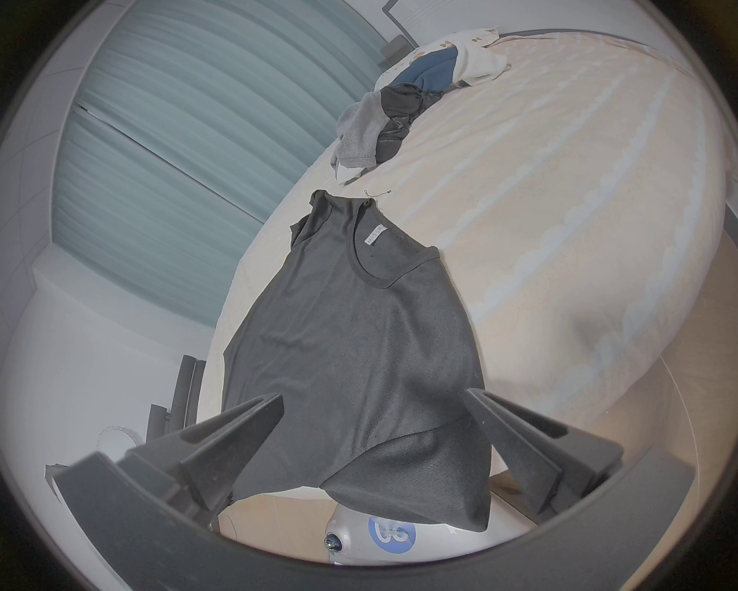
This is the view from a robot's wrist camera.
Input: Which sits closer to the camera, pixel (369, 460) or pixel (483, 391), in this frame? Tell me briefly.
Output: Depth-wise, of pixel (369, 460) and pixel (483, 391), the nearer is pixel (483, 391).
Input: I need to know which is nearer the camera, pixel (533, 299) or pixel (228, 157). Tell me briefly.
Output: Checking pixel (533, 299) against pixel (228, 157), the one with less depth is pixel (533, 299).
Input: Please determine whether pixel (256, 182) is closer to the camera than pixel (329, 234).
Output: no
